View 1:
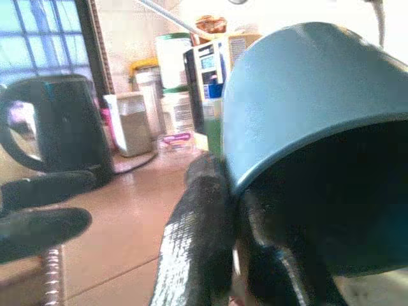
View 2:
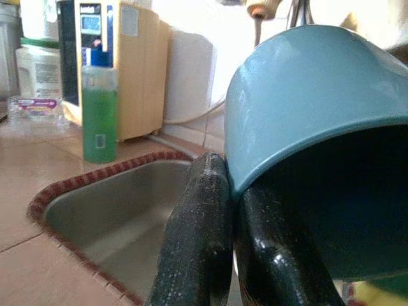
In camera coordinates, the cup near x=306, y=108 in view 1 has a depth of 5.9 centimeters.
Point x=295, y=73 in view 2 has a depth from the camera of 7.1 centimeters.
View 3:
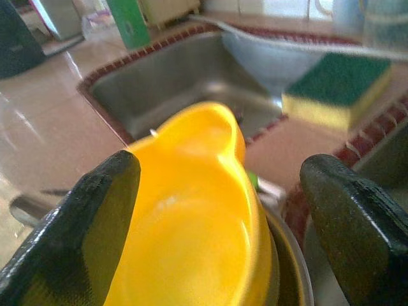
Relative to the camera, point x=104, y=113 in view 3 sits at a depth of 36.8 centimeters.
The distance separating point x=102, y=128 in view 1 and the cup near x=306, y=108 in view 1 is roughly 61.7 centimeters.
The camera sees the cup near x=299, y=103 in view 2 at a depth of 6.2 centimeters.
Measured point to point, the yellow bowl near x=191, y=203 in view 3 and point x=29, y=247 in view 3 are 10.9 centimeters apart.
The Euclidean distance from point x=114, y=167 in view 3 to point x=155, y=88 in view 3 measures 53.2 centimeters.
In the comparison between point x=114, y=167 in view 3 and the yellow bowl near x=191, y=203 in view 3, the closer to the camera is point x=114, y=167 in view 3.
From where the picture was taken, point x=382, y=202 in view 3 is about 6.5 centimeters away.
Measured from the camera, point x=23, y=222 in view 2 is 30.0 centimeters away.
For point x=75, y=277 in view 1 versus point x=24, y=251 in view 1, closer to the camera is point x=24, y=251 in view 1.
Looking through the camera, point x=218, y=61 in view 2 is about 57.3 centimeters away.
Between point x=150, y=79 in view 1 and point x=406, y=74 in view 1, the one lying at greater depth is point x=150, y=79 in view 1.
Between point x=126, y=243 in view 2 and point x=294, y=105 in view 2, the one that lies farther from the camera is point x=126, y=243 in view 2.
